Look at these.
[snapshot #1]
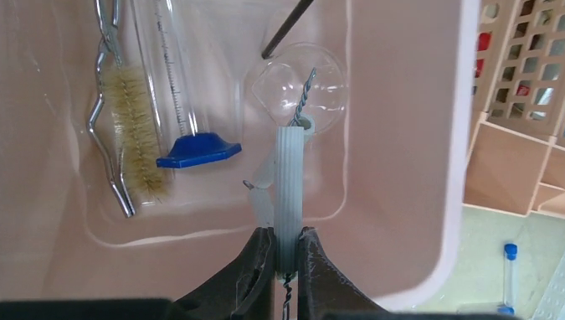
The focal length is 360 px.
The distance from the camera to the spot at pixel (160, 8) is 25.1 centimeters.
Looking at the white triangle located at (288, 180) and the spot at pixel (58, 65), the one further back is the spot at pixel (58, 65).
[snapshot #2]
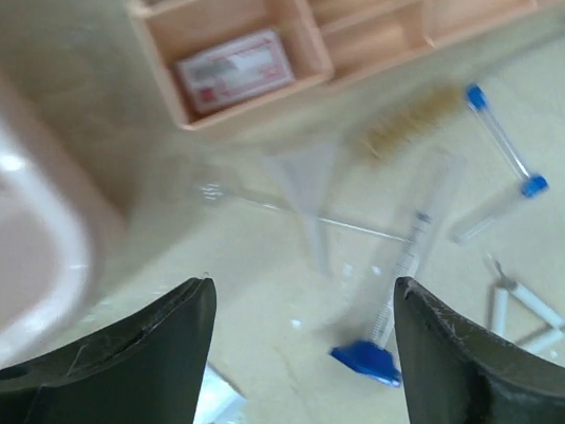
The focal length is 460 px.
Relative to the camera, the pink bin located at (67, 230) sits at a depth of 18.1 centimeters.
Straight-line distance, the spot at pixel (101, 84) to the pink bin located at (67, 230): 17.3 centimeters.
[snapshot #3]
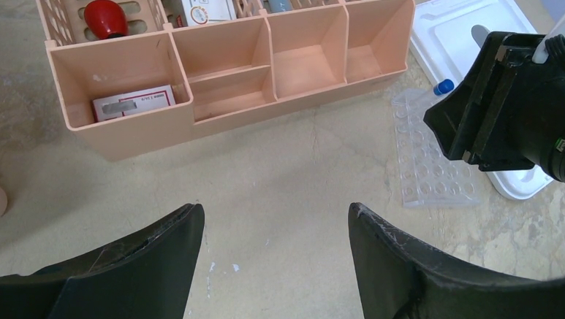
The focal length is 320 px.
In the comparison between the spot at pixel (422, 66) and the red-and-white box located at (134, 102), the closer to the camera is the red-and-white box located at (134, 102).
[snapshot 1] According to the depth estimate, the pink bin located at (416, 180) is 19.9 centimeters from the camera.
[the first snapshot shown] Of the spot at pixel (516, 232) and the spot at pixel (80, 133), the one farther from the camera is the spot at pixel (516, 232).
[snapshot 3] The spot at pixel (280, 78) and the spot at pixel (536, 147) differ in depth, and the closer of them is the spot at pixel (536, 147).
